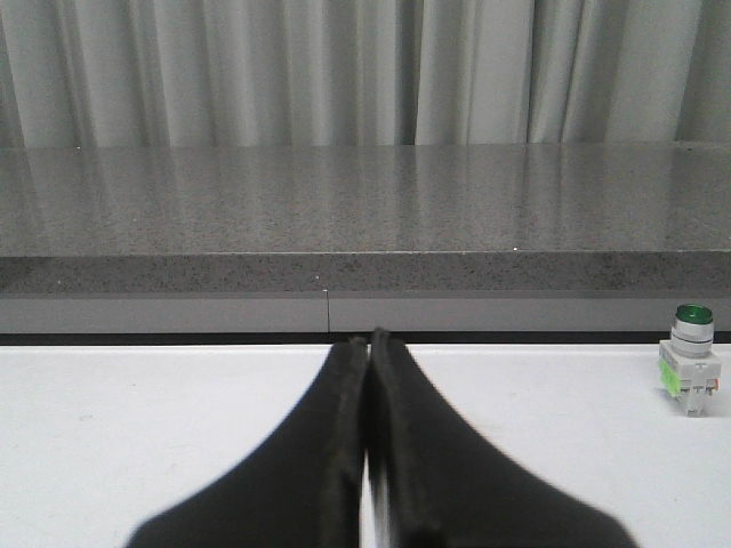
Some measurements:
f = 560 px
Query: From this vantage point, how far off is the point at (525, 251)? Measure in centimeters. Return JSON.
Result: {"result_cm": 51.0}
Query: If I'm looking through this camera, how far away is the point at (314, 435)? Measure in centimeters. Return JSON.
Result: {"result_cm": 8.1}
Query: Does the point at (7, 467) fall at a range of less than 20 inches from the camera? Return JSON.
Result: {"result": true}
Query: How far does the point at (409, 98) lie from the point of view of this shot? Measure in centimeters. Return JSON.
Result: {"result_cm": 111.0}
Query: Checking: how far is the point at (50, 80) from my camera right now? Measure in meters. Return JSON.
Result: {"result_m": 1.116}
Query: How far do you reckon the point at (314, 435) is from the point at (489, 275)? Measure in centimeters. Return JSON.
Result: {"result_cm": 45.3}
